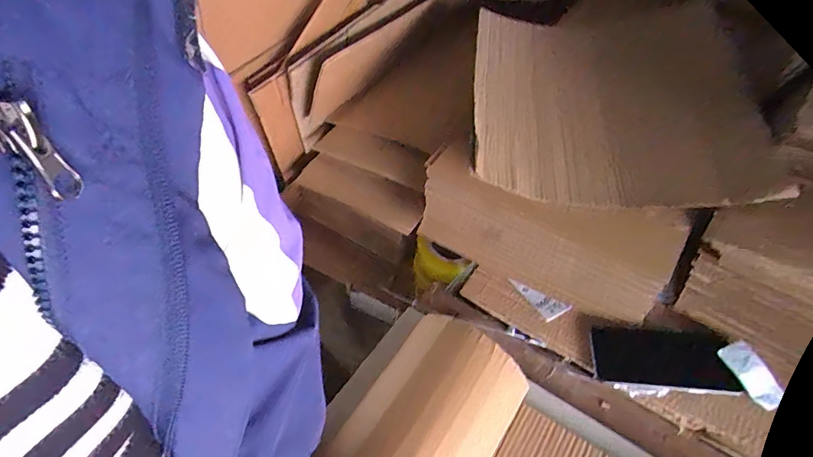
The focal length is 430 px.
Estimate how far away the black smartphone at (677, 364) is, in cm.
53.4
